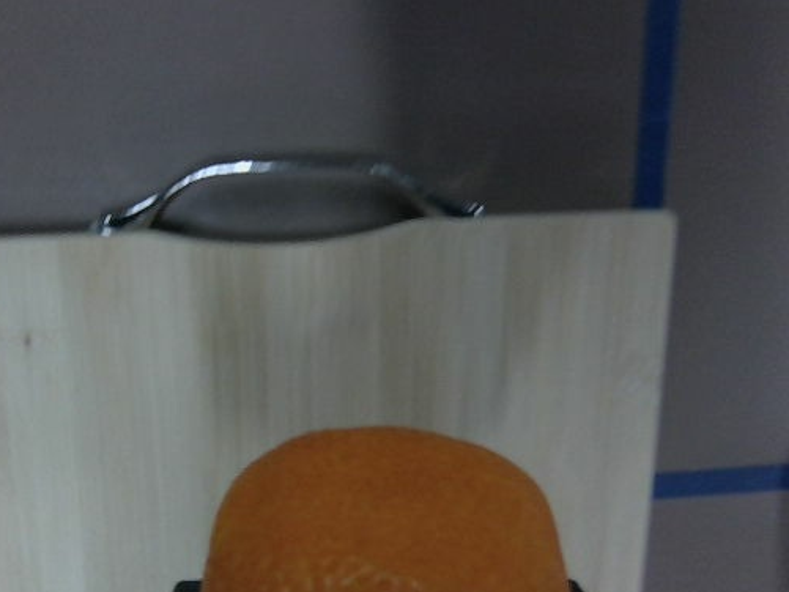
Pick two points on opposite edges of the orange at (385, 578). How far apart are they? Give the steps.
Physical size ≈ 7.2 cm
Opposite edges: (205, 578), (566, 578)
Apparent size = 566 − 205 = 361 px
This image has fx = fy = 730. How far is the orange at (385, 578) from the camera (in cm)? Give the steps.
Depth = focal length × physical size / apparent size = 730 × 7.2 / 361 = 14.6 cm
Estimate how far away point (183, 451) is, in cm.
23.4
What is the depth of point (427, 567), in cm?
13.7
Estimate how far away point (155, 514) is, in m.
0.238
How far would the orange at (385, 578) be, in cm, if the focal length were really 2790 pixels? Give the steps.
Depth = focal length × physical size / apparent size = 2790 × 7.2 / 361 = 55.6 cm
